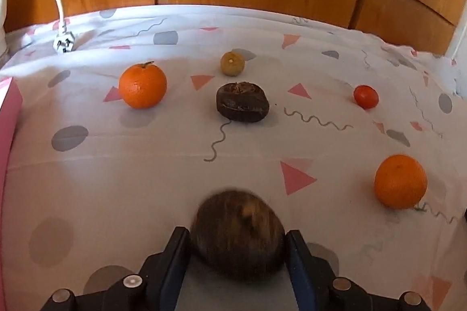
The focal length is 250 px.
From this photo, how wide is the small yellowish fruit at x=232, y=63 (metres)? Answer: Somewhere near 0.026m.
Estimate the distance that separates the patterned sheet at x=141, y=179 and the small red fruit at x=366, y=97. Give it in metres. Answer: Estimated: 0.241m.
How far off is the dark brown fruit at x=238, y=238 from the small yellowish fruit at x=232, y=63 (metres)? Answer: Somewhere around 0.192m.
